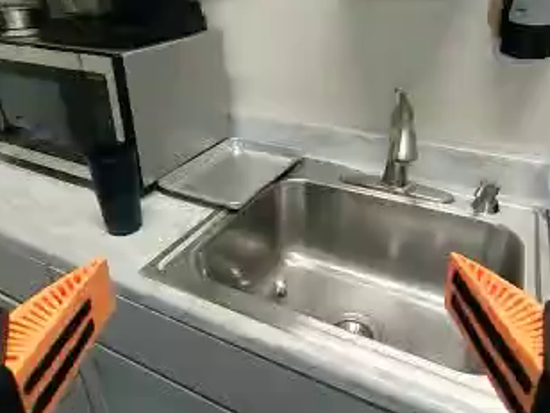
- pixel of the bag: Not in frame
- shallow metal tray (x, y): x=227, y=172
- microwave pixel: x=54, y=102
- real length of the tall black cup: 17.3 cm
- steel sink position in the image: x=358, y=245
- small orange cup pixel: Can't see any small orange cup
